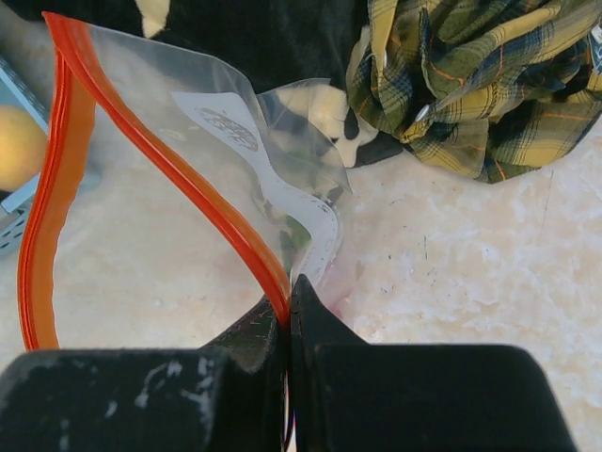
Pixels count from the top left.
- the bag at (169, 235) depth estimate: 36.8 centimetres.
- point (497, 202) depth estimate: 38.8 centimetres.
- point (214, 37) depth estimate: 29.8 centimetres.
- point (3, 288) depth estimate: 35.4 centimetres.
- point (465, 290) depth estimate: 37.5 centimetres.
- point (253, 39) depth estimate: 28.5 centimetres.
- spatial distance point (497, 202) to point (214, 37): 31.9 centimetres.
